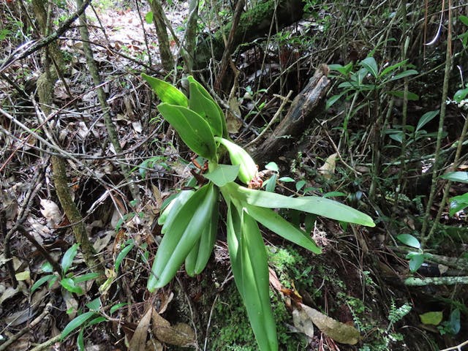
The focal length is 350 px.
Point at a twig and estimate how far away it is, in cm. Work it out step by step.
Position in the image: (273, 118)
Opposite edges: (246, 147), (292, 91)
Span in pixels = sqrt((292 - 246)**2 + (147 - 91)**2) = 72 px
True span ~ 19.0 cm
Depth = focal length * true span / span in pixels = 350 * 19.0 / 72 = 92.4 cm
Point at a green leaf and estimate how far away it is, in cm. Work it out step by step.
Position in the image: (300, 205)
Opposite edges: (224, 186), (372, 221)
Span in pixels = sqrt((372 - 224)**2 + (221 - 186)**2) = 152 px
True span ~ 26.5 cm
Depth = focal length * true span / span in pixels = 350 * 26.5 / 152 = 61.0 cm
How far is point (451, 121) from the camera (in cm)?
125.4
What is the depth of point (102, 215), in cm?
124.7
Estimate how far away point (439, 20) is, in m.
1.229
